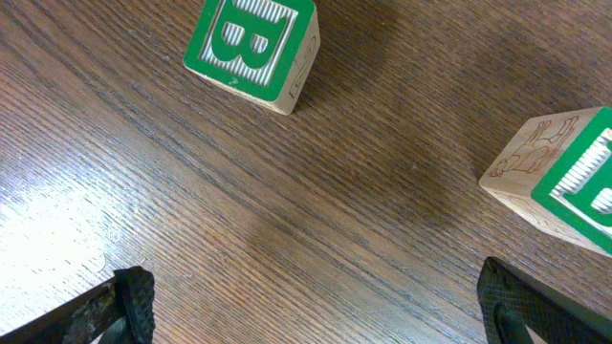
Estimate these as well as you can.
Operator: Depth of pixel (126, 321) from the viewer?
[A] 3.3 in
[B] 15.3 in
[C] 7.1 in
[D] 1.5 in
Robot: A
Operator: Distance of pixel (120, 217) from the lens?
[A] 2.1 in
[B] 7.8 in
[C] 5.0 in
[D] 3.2 in
Robot: C
Operator: Quick one: depth of pixel (376, 35)?
[A] 4.5 in
[B] 7.4 in
[C] 2.7 in
Robot: A
Operator: What distance separates pixel (330, 82) from the camera?
[A] 2.3 in
[B] 1.2 in
[C] 4.6 in
[D] 0.6 in
Robot: C
Operator: Pixel (47, 144) is how far from the camera?
[A] 9.6 in
[B] 5.1 in
Robot: B
Operator: If I'm looking through this camera, how far away is pixel (207, 312)?
[A] 22.6 in
[B] 5.0 in
[C] 10.6 in
Robot: B
